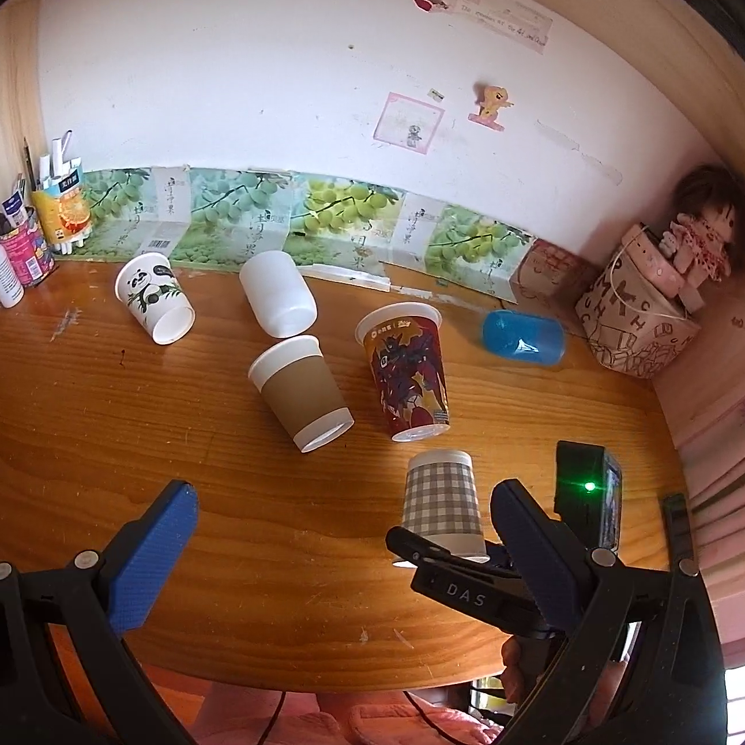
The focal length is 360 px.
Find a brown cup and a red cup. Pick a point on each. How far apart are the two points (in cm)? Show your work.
Brown cup: pixel (293, 379), depth ~ 28.6 cm
Red cup: pixel (399, 335), depth ~ 31.7 cm
Difference in the image plane ~ 9.9 cm
Depth difference = 31.7 - 28.6 = 3.1 cm
Distance = sqrt(difference in the image plane**2 + depth difference**2) = sqrt(9.9**2 + 3.1**2) = 10.4 cm
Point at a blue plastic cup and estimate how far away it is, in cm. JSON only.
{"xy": [514, 335], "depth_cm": 39.5}
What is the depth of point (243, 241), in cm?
46.7
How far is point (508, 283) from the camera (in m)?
0.530
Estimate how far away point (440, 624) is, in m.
0.246
